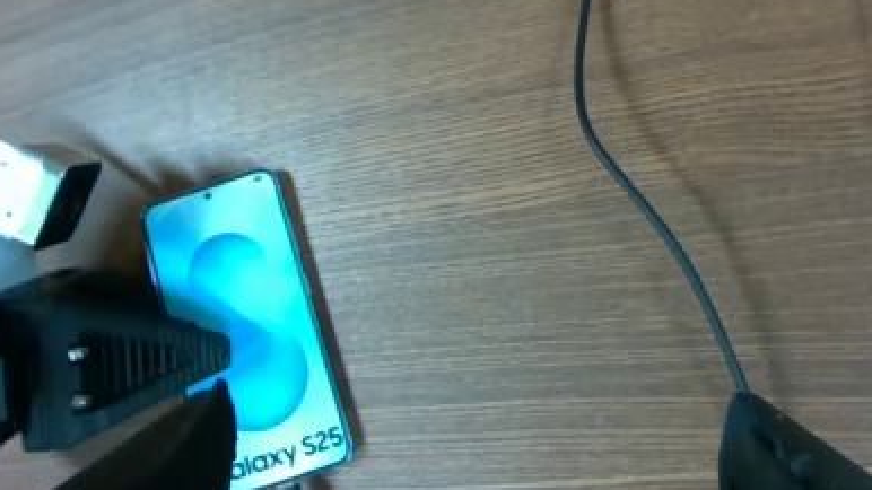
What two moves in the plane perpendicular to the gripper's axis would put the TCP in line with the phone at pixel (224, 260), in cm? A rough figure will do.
12 left, 12 down
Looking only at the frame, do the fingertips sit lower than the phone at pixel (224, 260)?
yes
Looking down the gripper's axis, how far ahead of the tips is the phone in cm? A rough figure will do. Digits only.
23
